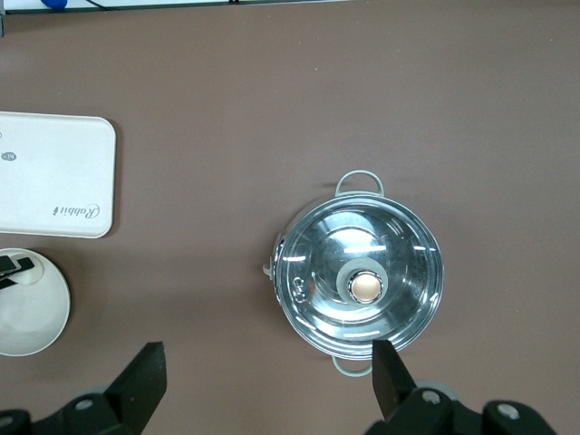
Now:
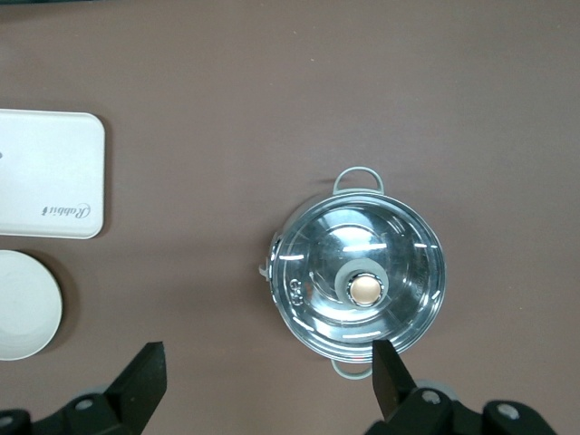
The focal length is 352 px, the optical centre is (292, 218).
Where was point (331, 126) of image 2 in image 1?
[333, 132]
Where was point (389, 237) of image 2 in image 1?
[388, 239]
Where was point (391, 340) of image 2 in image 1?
[391, 338]
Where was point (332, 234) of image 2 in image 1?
[333, 236]
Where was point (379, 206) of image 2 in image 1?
[379, 208]
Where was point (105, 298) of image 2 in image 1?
[112, 297]
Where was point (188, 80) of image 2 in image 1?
[196, 86]
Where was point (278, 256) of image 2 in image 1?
[282, 257]
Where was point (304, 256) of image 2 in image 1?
[306, 256]
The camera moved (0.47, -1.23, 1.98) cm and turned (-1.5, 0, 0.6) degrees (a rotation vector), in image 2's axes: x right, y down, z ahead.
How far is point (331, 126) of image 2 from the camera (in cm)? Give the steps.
In image 1: (333, 132)
Lens distortion: small
With the camera's turn undone = (333, 132) rotated by (1.5, 0, -0.6) degrees = (332, 122)
Shift in y = 122 − 126 = -4 px, too small to triangulate
Depth ≈ 60.8 cm
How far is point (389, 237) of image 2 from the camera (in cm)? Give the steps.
In image 1: (388, 239)
Lens distortion: small
With the camera's turn undone = (388, 239) rotated by (1.5, 0, -0.6) degrees = (388, 229)
Shift in y = 229 − 237 = -8 px, too small to triangulate
Depth ≈ 55.8 cm
